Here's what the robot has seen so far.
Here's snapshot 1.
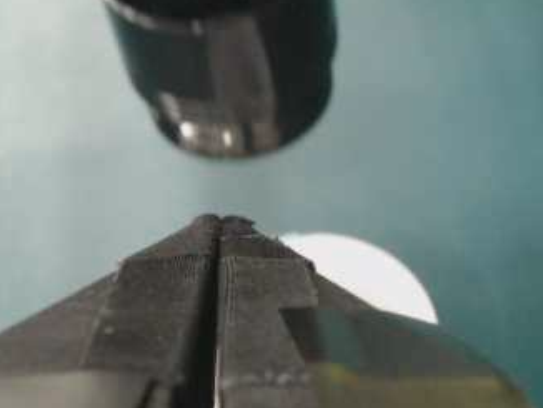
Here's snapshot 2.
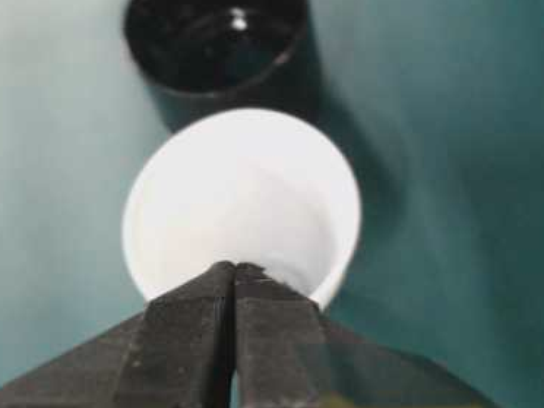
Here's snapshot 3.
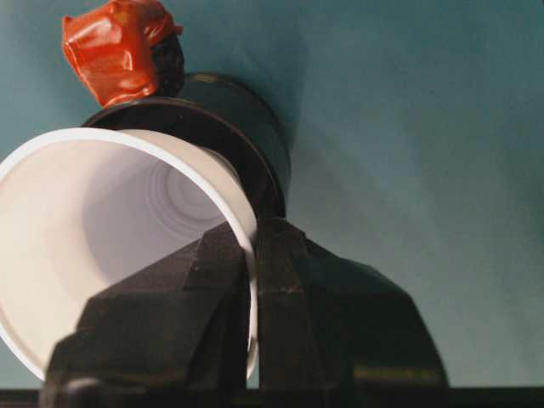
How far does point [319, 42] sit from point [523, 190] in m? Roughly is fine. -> 0.10 metres
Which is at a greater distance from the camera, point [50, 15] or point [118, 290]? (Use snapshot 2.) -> point [50, 15]
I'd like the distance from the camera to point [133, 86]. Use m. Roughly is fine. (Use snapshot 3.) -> 0.13 metres
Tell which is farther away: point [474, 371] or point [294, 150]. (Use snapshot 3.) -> point [474, 371]
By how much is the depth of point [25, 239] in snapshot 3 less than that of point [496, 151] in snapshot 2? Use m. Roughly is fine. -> 0.24 metres
